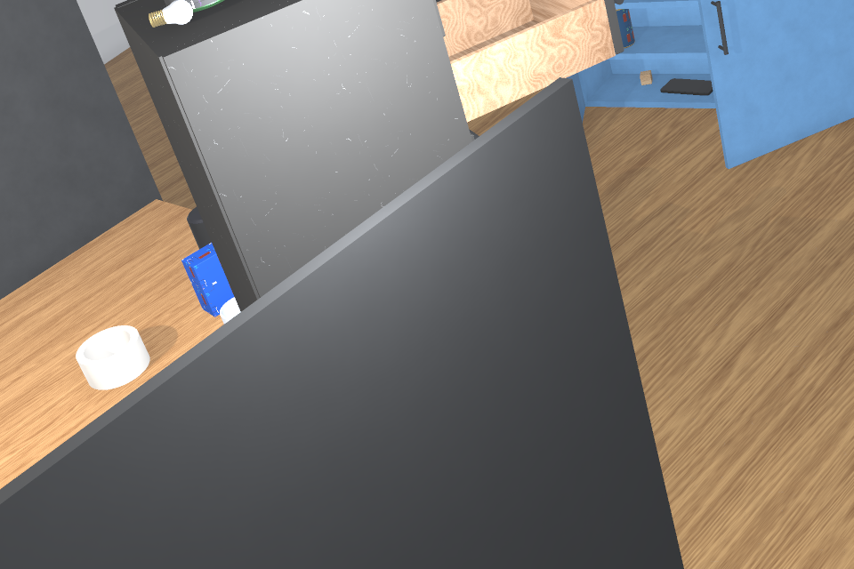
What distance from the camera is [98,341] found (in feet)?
6.637

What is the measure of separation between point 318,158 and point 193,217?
67.9 centimetres

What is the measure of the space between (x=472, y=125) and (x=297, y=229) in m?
2.449

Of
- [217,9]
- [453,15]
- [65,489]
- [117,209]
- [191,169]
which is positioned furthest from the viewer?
[117,209]

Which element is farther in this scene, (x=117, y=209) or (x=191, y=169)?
(x=117, y=209)

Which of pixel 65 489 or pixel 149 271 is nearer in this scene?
pixel 65 489

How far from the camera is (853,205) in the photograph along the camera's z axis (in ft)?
9.817

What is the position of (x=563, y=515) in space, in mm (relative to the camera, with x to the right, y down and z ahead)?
(182, 308, 1722)

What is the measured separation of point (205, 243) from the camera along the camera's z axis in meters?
2.122

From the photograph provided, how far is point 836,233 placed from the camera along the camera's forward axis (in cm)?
291.7

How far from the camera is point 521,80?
1584mm

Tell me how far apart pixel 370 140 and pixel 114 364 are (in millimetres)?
670

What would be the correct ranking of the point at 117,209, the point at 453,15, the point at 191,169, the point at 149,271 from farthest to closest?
the point at 117,209 → the point at 149,271 → the point at 453,15 → the point at 191,169

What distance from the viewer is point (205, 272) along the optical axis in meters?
2.036

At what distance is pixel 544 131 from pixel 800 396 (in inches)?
46.85

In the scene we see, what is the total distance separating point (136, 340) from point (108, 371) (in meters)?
0.063

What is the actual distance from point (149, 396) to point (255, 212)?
336 millimetres

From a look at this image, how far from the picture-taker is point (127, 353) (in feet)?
6.432

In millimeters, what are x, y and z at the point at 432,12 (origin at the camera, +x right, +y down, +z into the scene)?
(7, -312, 1473)

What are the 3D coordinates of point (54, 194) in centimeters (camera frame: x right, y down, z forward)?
(-68.3, -16.6, 236.6)

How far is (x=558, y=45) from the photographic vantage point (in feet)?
5.202

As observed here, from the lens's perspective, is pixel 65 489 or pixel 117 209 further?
pixel 117 209

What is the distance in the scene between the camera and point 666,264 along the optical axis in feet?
9.832
